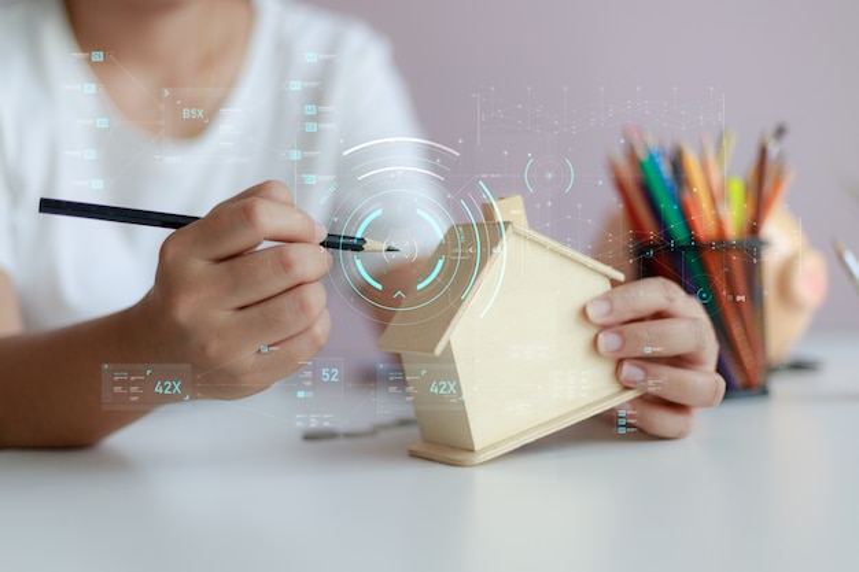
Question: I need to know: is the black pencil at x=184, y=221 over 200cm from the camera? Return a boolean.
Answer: false

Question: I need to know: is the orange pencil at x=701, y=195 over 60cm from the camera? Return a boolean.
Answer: true

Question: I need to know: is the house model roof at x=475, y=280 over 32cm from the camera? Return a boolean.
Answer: true

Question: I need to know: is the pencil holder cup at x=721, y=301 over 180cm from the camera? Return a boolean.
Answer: false

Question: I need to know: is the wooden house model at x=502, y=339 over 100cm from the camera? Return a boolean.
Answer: false

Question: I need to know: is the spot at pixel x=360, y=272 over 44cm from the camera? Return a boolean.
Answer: true

